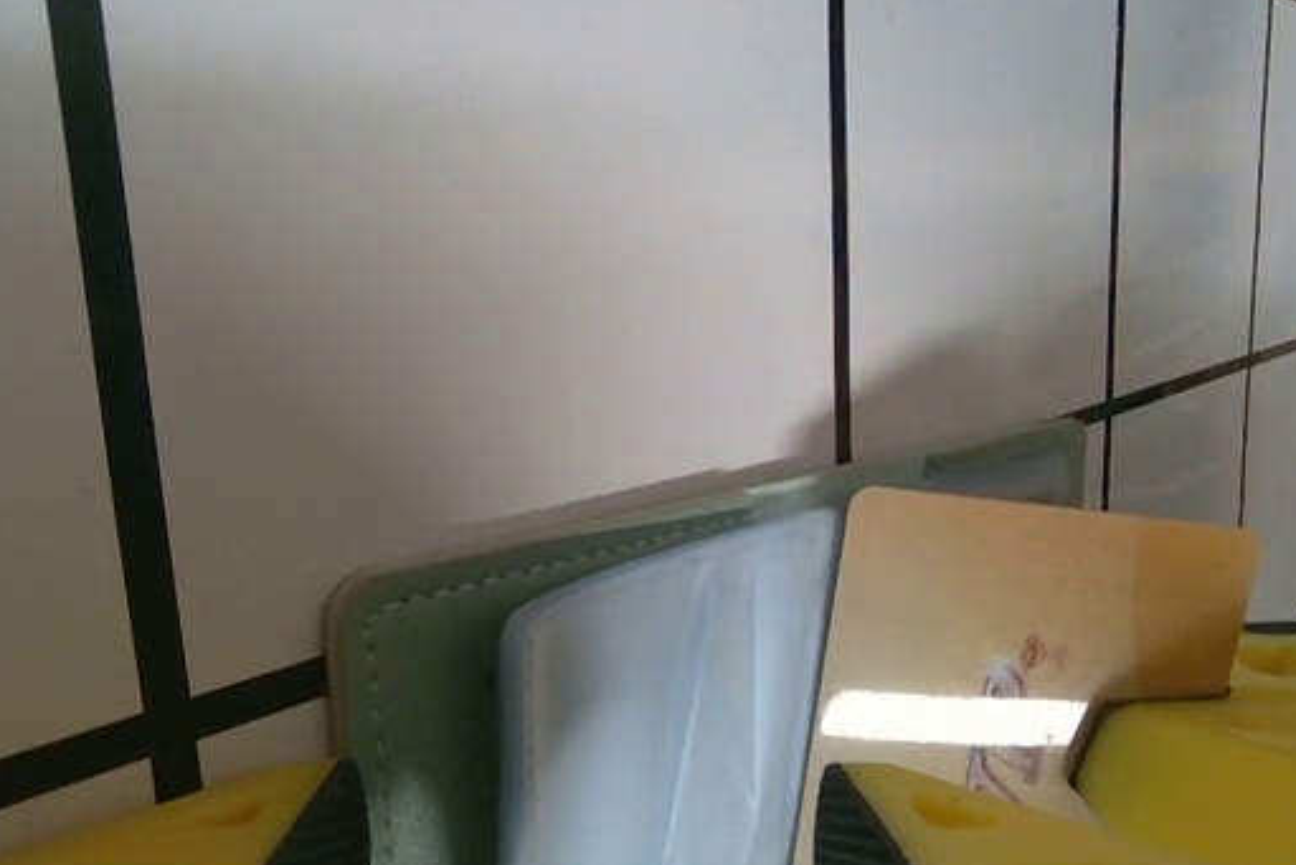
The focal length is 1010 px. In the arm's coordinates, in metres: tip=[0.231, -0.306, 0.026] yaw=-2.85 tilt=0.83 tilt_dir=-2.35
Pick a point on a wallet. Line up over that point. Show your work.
Wallet: pixel (414, 632)
Spot straight below the gripper: (497, 762)
Error right in the picture ≈ -0.008 m
Error up in the picture ≈ 0.015 m
Picture right, in the arm's axes = (cos(yaw), sin(yaw)) = (cos(-2.85), sin(-2.85)) = (-0.958, -0.287)
Picture up, in the arm's axes = (-sin(yaw), cos(yaw)) = (0.287, -0.958)
Move = error right · picture right + error up · picture up = -0.008 · (-0.958, -0.287) + 0.015 · (0.287, -0.958) = (0.012, -0.012) m
Goal = tip + move = (0.231, -0.306) + (0.012, -0.012) = (0.243, -0.318) m
Length of the move = √(0.012² + (-0.012)²) = 0.017 m
Lined up before moving (within 0.02 m)? 0.017 < 0.02, so yes
